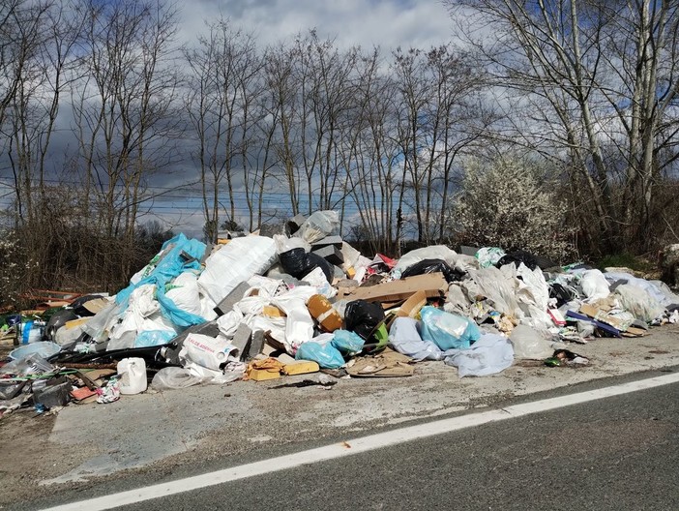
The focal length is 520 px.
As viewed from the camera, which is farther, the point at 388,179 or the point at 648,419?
the point at 388,179

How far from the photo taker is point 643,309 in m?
7.33

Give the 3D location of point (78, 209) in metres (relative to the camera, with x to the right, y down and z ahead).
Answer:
(-5.17, -0.91, 10.34)

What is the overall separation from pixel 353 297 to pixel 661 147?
28.5ft

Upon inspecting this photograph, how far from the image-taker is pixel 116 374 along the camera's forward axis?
5.25m

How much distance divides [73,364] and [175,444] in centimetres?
265

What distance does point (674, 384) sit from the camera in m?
4.51

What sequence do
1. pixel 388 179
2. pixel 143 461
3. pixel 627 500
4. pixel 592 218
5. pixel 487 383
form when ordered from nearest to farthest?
pixel 627 500 < pixel 143 461 < pixel 487 383 < pixel 592 218 < pixel 388 179

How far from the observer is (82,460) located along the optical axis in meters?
3.44

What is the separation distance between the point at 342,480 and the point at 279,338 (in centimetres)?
320

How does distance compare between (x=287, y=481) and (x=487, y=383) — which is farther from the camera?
(x=487, y=383)

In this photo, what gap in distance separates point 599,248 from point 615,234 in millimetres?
485

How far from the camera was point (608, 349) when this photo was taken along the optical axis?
6.04m

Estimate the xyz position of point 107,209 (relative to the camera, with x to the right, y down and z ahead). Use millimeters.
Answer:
(-4758, -944, 10719)

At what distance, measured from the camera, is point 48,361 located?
5.89 meters

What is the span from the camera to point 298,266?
800cm

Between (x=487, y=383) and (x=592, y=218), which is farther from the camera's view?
(x=592, y=218)

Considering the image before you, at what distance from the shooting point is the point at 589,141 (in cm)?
1229

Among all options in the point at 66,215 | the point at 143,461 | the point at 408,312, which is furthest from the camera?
the point at 66,215

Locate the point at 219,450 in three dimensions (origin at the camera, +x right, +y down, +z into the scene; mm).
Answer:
(-803, 1300, 3480)

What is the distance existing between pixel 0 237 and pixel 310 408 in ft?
24.4

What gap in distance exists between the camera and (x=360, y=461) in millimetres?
3189

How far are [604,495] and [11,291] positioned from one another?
30.2 feet
